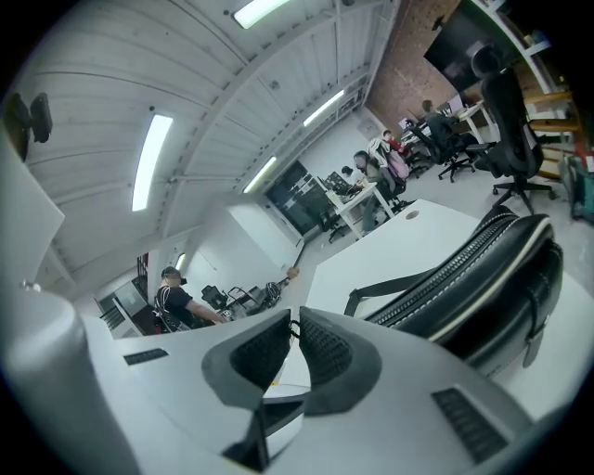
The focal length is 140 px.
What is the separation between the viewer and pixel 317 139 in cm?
368.8

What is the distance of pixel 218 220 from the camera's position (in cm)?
324.6

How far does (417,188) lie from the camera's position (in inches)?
80.75

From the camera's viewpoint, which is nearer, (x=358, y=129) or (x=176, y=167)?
(x=176, y=167)

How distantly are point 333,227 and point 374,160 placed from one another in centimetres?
198.8

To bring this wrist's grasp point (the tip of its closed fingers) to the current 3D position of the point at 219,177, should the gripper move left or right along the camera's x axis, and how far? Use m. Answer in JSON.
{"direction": "left", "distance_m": 1.662}

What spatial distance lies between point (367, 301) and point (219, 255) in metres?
4.062

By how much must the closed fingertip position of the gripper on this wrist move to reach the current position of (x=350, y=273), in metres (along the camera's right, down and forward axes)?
(0.201, 0.065, 0.375)

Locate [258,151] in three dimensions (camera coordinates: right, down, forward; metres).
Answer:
(-0.917, -2.133, 2.945)

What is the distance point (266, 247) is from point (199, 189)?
2.006m

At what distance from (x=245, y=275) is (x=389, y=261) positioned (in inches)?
148.40

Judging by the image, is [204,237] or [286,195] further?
[286,195]

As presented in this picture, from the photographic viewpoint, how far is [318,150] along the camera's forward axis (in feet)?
12.465

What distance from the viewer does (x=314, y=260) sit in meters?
3.230

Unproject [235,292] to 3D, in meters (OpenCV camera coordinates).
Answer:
(-1.444, 1.219, 3.013)

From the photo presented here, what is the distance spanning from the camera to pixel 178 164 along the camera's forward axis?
155.9cm

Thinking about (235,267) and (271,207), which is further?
(271,207)

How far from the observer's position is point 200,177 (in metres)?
2.125

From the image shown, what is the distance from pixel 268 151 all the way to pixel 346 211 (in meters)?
2.704

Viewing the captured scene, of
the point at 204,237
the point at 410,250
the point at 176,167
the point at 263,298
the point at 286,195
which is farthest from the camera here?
the point at 286,195

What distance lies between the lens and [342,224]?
3.624 meters

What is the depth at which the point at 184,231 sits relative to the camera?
2933mm

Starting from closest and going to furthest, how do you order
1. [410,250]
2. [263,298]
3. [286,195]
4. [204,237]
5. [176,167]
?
1. [410,250]
2. [176,167]
3. [263,298]
4. [204,237]
5. [286,195]

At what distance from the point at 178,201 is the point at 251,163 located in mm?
1963

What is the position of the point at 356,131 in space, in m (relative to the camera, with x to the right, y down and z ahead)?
(1.787, -3.271, 3.346)

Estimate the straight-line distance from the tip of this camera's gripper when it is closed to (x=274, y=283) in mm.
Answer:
3131

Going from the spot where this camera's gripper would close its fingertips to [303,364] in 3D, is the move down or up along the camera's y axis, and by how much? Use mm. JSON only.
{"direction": "down", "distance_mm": 249}
